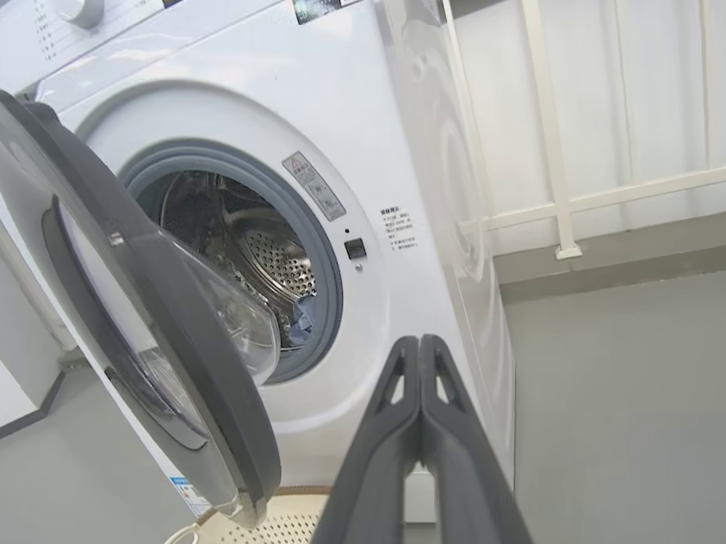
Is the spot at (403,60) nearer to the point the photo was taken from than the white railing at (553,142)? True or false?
true
